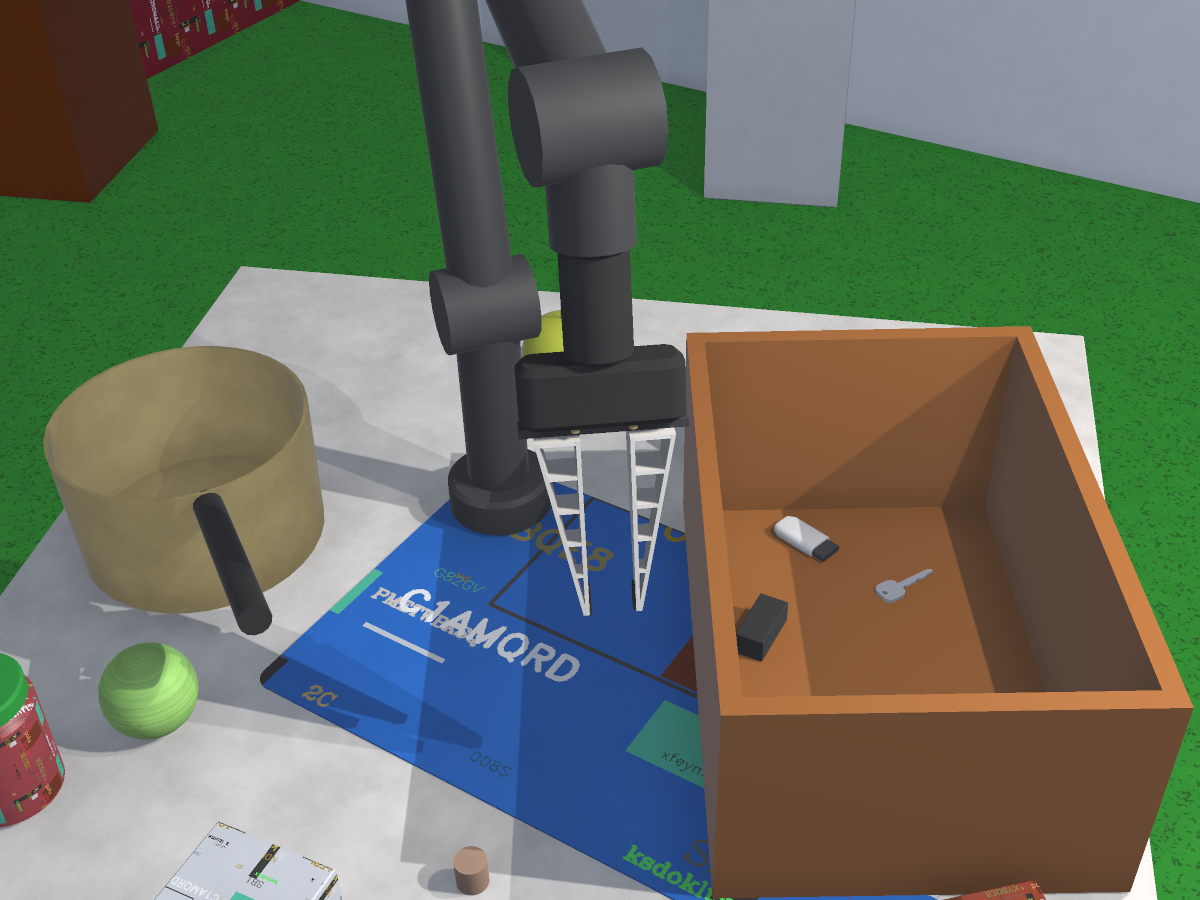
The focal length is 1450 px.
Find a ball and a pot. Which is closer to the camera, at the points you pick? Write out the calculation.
Ball: pixel (148, 690), depth ≈ 97.7 cm
Pot: pixel (183, 450), depth ≈ 125.1 cm
Depths: 97.7 < 125.1
Answer: ball
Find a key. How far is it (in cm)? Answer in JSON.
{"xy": [897, 589], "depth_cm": 110.9}
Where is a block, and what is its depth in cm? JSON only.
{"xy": [761, 626], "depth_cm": 105.7}
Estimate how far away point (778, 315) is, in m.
1.43
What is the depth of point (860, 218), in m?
3.17
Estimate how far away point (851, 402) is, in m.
1.12
